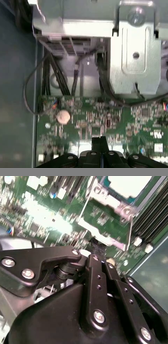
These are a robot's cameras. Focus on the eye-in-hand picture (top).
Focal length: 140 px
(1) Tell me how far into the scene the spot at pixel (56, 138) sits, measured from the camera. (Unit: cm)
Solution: About 20.8 centimetres
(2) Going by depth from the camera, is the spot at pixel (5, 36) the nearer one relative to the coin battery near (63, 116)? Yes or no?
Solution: Yes
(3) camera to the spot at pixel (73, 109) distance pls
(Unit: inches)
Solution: About 8.2 inches
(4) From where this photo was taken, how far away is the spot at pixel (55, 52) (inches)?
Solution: About 8.0 inches
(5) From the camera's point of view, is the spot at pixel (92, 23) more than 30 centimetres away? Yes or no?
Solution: No
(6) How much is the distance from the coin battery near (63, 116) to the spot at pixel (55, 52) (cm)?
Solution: About 9.3 centimetres
